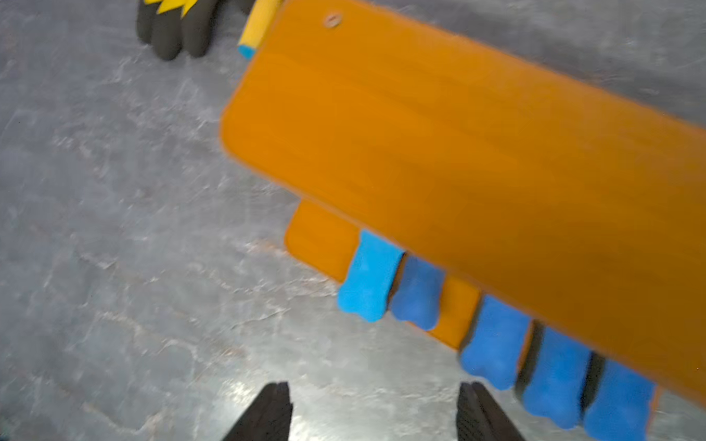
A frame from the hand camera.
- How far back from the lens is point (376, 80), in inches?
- 6.6 inches.
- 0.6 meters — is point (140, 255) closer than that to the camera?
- Yes.
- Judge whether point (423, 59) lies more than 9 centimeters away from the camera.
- Yes.
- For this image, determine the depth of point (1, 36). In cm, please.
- 41.7 centimeters.
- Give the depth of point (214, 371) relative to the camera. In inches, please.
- 12.0 inches.
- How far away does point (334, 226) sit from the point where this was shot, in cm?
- 29.9 centimeters.
